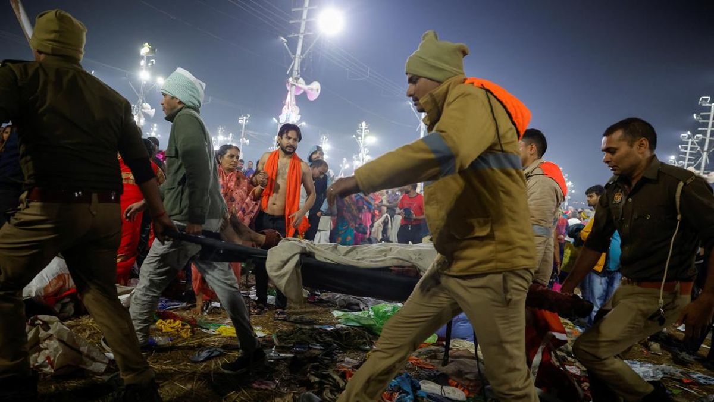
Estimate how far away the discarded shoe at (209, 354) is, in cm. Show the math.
Opposite edges: (190, 360), (222, 349)
Physical size parallel to the image plane ≈ 33.3 cm
Size in pixels = √((222 - 190)² + (360 - 349)²) = 34 px
Focal length ≈ 350 px
Depth = focal length · physical size / size in pixels = 350 · 33.3 / 34 = 342.8 cm
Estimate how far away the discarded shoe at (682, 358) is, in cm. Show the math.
Opposite edges: (672, 354), (695, 360)
Physical size parallel to the image plane ≈ 36.3 cm
Size in pixels = √((695 - 672)² + (360 - 354)²) = 24 px
Depth = focal length · physical size / size in pixels = 350 · 36.3 / 24 = 529.4 cm
